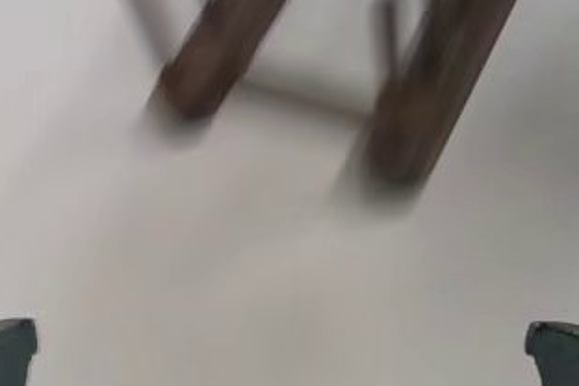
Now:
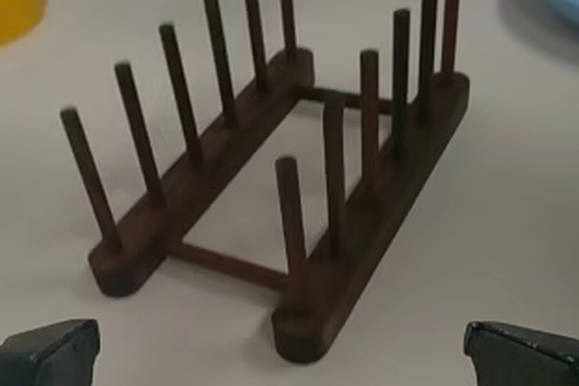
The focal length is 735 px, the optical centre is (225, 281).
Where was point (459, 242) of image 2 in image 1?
[573, 42]
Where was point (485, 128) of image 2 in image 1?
out of view
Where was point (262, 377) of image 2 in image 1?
[354, 219]
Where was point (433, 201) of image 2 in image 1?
out of view
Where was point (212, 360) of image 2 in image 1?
[298, 202]
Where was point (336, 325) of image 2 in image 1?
[434, 156]
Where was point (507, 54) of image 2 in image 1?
out of view
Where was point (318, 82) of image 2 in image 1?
out of view
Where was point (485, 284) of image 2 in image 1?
out of view
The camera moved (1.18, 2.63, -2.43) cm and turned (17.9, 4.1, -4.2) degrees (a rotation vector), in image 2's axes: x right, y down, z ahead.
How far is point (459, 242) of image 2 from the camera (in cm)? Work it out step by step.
Same point in image 1: (573, 42)
Lens distortion: small
Corrected for the turn = (573, 42) rotated by (-17.9, -4.1, 4.2) degrees = (504, 305)
Disparity in y = 305 - 242 = 63 px
Pixels from centre = 305 - 281 = 24 px
Depth = (focal length × move down - pixels from centre × move ahead) / disparity = (735 × 2.63 - 24 × (-2.43)) / 63 = (1933.05 - (-58.32)) / 63 = 1991.37 / 63 = 31.6 cm
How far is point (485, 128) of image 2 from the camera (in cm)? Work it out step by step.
Same point in image 1: out of view, so can't triangulate
Estimated depth ≈ 37.9 cm
